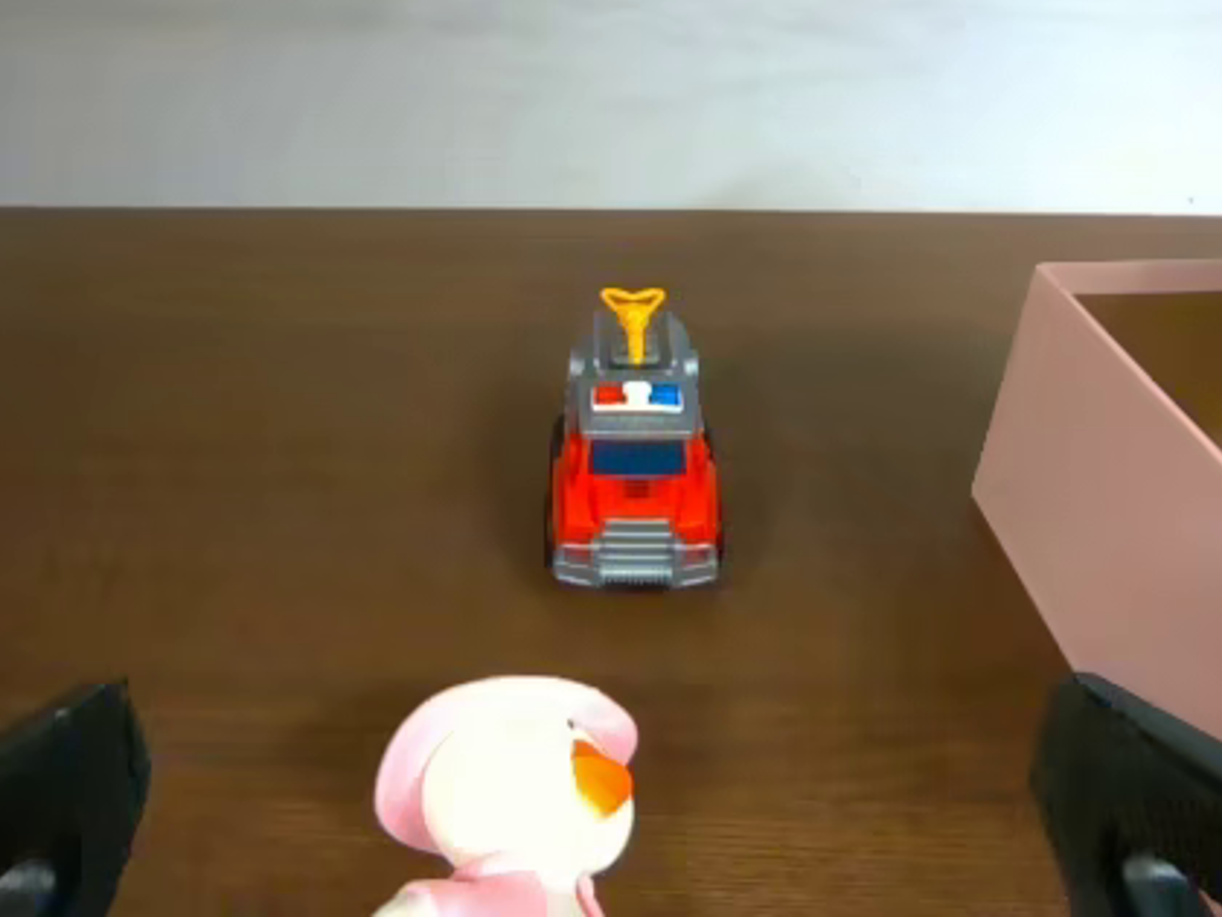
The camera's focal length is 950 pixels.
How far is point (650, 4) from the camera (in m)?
0.559
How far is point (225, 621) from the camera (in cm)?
33.2
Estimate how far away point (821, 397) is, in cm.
44.5
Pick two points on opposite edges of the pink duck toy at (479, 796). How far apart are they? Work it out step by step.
True span ~ 6.9 cm
Edge pixels: (373, 796), (632, 796)
Span in pixels = 632 - 373 = 259 px
